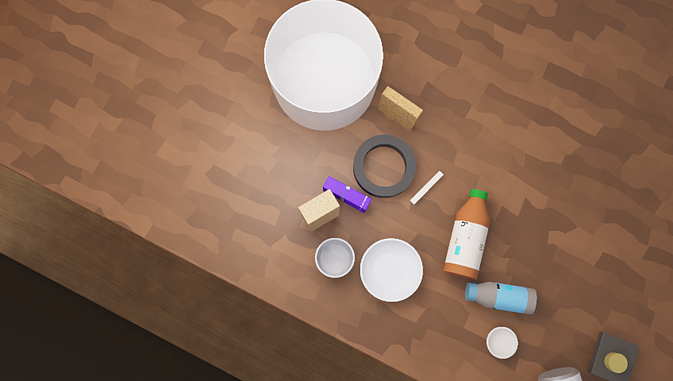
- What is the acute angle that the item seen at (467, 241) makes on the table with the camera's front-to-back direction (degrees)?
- 12°
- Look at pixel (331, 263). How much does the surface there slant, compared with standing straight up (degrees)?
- 90°
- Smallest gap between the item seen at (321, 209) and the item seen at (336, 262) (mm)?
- 28 mm
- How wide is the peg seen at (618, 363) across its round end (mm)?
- 31 mm
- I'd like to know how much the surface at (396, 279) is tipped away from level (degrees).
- 0°
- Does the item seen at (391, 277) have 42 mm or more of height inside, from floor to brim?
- no
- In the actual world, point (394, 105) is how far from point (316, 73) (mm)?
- 172 mm
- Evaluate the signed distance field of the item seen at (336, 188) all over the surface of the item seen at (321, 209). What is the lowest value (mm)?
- 9 mm
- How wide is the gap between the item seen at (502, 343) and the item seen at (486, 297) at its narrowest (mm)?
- 29 mm
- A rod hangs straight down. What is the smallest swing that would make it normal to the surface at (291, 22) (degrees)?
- 89°
